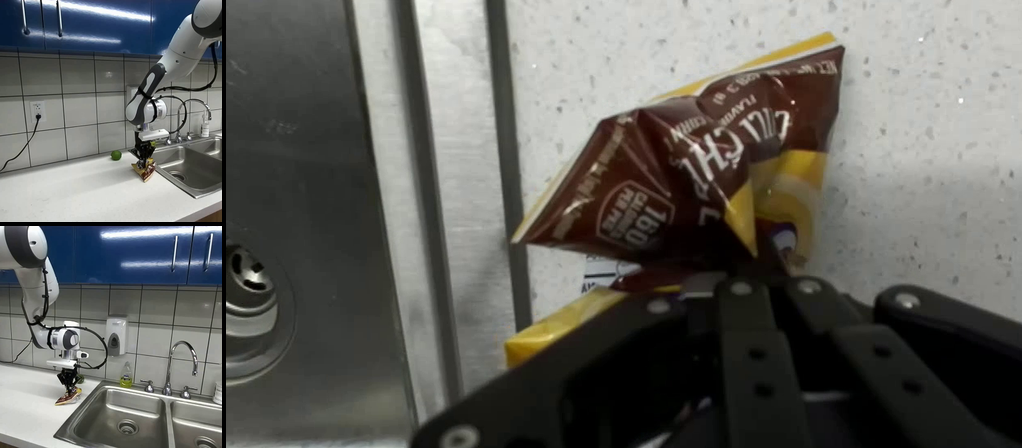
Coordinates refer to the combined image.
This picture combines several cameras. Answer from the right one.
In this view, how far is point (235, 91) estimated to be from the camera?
32.8 cm

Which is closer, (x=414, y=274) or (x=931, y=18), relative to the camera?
(x=931, y=18)

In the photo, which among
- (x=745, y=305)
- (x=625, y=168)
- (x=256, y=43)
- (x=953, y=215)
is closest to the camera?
(x=745, y=305)

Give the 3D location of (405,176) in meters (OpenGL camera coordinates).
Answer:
(-0.077, 0.017, -0.210)

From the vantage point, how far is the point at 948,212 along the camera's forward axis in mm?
211

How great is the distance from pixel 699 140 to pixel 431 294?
128 mm

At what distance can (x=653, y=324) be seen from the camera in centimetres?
11.4

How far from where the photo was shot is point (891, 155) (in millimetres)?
204

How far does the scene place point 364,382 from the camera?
1.253ft

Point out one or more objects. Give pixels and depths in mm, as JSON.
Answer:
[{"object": "packet", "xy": [676, 172], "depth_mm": 148}]

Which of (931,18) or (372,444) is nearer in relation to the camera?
(931,18)

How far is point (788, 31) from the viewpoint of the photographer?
7.55 inches

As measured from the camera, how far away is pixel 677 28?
192 millimetres

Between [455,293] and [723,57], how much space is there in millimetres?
126

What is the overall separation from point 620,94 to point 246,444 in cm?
35.4

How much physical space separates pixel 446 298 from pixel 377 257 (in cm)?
15.5

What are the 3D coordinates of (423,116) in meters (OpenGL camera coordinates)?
(-0.068, 0.037, -0.202)

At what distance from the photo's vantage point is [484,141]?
0.20 metres
